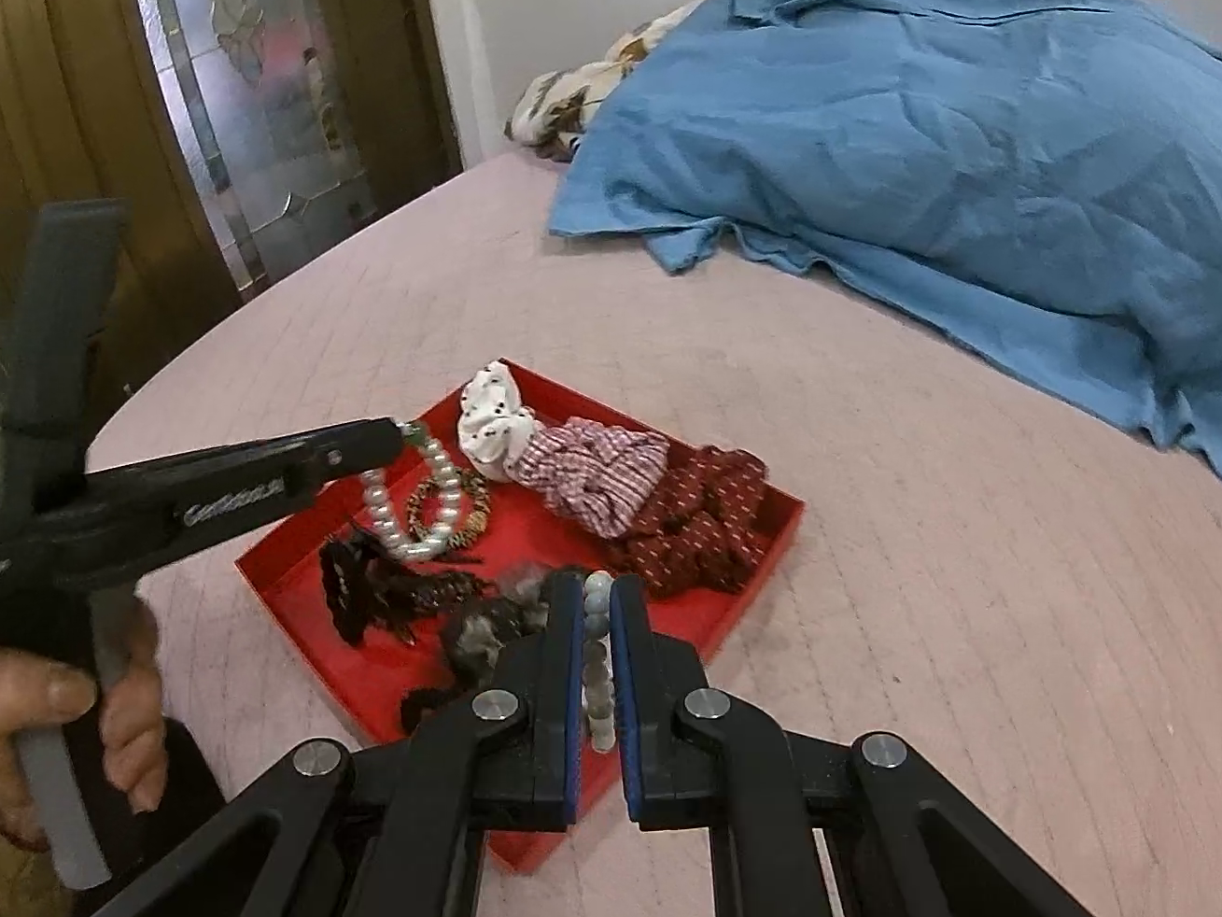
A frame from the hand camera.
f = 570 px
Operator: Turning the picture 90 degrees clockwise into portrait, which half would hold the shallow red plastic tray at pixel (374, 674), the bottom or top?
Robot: Top.
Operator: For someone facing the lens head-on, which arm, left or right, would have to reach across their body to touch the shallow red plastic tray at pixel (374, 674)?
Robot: Left.
